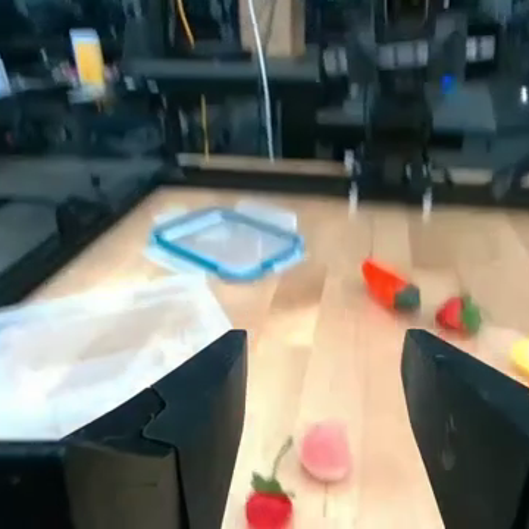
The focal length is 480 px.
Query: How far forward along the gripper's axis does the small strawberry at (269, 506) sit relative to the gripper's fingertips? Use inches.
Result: 4.1 inches in the pointing direction.
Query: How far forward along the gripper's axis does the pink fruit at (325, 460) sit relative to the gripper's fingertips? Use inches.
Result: 5.2 inches in the pointing direction.
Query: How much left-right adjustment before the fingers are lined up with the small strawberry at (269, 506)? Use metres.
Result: 0.019 metres to the left to line up with the small strawberry at (269, 506).
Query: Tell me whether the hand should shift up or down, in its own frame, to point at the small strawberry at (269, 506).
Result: To aim directly at the small strawberry at (269, 506), the end effector must shift, in its own frame, down.
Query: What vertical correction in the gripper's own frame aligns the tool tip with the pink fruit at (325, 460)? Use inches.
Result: In the end effector's frame, the vertical correction needed to align with the pink fruit at (325, 460) is 5.9 inches down.
